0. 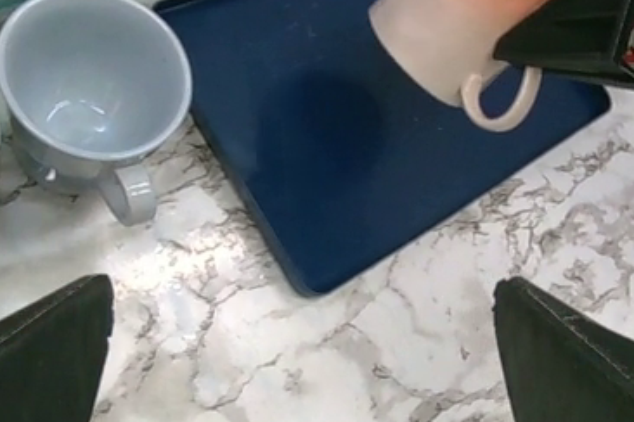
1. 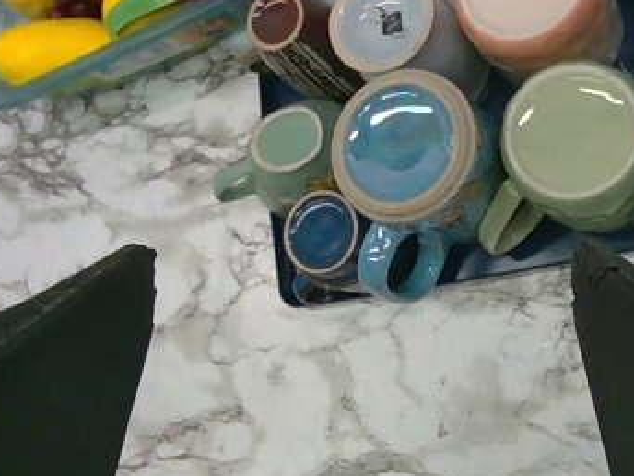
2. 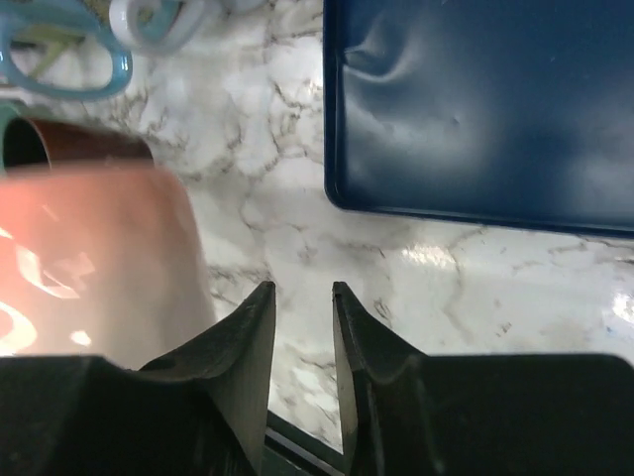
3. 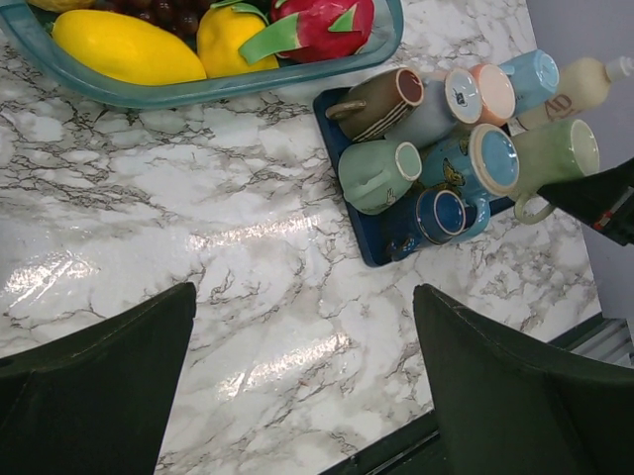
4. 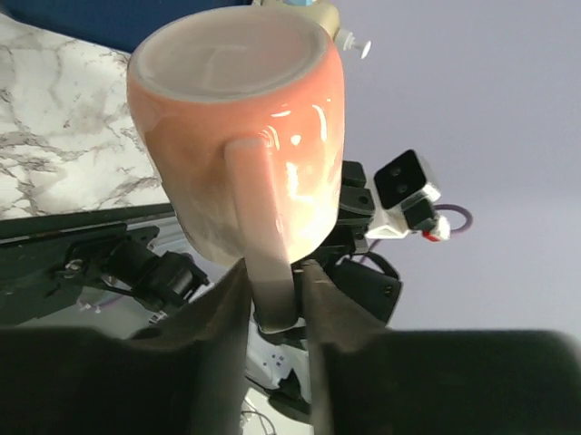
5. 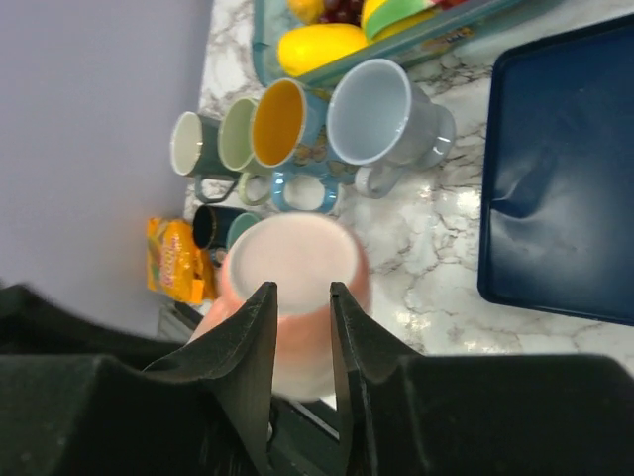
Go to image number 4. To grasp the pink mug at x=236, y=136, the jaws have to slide left.
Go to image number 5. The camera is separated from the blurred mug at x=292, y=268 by two hundred six millimetres.
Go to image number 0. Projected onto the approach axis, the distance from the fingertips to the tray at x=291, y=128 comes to two hundred fifty-two millimetres.
